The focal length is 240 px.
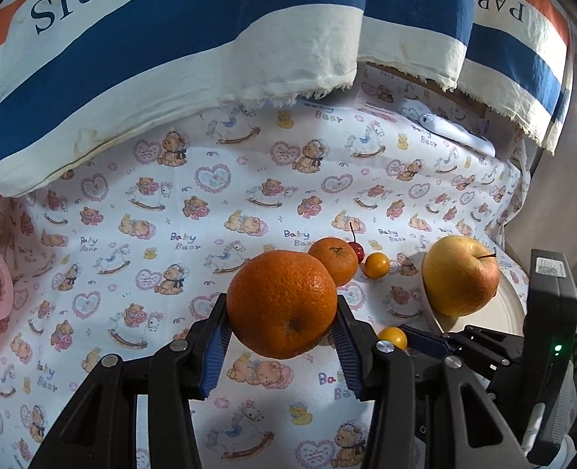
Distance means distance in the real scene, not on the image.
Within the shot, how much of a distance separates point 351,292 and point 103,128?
0.27 metres

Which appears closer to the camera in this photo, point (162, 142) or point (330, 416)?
point (330, 416)

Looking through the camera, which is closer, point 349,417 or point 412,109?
point 349,417

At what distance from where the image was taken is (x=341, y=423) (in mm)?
137

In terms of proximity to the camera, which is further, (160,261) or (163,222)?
(163,222)

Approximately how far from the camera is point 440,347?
0.15 m

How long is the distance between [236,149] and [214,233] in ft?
0.33

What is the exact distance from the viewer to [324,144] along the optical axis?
221mm

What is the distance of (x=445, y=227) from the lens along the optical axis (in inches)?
14.00

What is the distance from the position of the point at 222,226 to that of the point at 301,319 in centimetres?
20.1

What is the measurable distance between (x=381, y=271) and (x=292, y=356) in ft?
0.56

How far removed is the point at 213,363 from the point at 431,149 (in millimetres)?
302

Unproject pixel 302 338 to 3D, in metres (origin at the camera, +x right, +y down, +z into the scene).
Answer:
(0.006, 0.044, 0.095)

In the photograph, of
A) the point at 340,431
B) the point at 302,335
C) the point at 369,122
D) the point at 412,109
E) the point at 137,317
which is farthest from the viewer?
the point at 412,109

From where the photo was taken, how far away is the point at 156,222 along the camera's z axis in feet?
0.82

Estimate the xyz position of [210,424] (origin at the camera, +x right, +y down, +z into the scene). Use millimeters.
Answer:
(-53, 134, 125)

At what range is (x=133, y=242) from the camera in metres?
0.24

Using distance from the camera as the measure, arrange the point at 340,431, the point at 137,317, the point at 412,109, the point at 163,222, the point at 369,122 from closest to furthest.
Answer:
the point at 340,431
the point at 137,317
the point at 369,122
the point at 163,222
the point at 412,109

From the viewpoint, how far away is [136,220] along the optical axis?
9.46 inches

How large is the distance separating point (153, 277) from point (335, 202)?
0.23 metres

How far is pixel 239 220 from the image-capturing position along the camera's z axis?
10.89 inches

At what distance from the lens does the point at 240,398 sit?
14.5 centimetres

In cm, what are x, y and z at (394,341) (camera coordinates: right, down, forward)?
(8.8, 8.8, 17.2)
